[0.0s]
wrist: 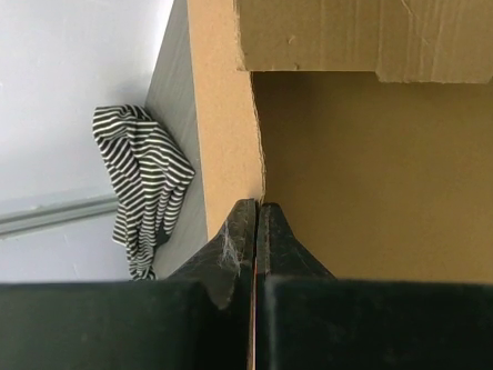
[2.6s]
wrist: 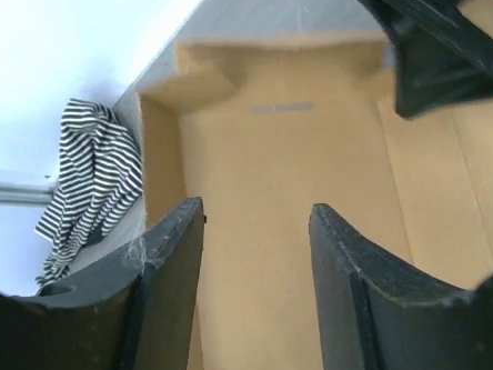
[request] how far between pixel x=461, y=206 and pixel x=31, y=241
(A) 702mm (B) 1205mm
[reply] A
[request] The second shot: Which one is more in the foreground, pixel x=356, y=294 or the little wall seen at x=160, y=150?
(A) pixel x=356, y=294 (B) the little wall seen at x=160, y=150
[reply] A
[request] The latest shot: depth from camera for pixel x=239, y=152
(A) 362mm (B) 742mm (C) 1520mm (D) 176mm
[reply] A
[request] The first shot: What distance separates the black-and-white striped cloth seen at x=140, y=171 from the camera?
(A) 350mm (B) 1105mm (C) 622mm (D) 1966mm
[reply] C
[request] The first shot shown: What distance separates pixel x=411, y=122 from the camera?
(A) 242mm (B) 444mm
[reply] A
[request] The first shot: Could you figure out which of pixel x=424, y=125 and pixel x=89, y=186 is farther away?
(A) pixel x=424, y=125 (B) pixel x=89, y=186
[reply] B
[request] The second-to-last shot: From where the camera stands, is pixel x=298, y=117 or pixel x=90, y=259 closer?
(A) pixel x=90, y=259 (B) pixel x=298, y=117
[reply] B
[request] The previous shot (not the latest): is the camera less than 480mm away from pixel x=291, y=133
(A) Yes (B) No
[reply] A
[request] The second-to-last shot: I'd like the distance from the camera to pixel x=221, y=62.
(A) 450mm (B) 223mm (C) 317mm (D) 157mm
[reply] D
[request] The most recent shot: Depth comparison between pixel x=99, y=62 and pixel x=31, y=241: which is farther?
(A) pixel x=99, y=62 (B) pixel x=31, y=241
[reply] B
